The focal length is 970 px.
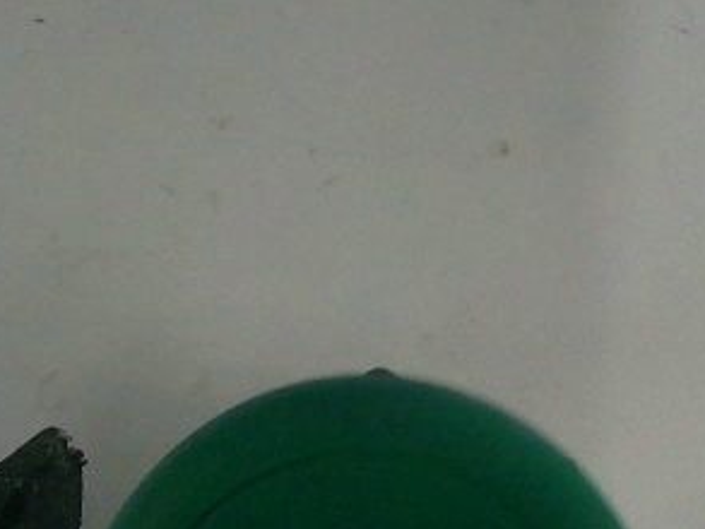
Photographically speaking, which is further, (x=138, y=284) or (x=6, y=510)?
(x=138, y=284)

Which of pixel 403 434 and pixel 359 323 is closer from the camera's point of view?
pixel 403 434

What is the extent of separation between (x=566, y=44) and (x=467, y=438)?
94 millimetres

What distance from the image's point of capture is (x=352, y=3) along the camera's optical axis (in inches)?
5.97

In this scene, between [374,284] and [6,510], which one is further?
[374,284]

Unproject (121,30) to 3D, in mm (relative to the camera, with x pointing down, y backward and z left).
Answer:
(-37, -153, 36)

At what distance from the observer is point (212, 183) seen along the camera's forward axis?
5.75 inches

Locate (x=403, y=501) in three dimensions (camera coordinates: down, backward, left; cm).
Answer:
(1.7, -6.7, -0.4)

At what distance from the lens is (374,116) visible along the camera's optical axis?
14.7 centimetres

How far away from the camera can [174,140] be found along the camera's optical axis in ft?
0.485

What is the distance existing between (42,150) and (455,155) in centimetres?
6.3

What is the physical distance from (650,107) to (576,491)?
0.286 feet

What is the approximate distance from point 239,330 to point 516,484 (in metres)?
0.077

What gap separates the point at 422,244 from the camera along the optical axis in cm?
14.2

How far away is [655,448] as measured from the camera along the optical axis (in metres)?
0.134

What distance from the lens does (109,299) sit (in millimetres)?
143

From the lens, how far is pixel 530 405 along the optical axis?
0.447 feet

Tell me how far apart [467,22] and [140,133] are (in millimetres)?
54

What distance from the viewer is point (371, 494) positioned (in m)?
0.068

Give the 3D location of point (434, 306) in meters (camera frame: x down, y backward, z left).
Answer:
(0.006, -0.140, -0.012)
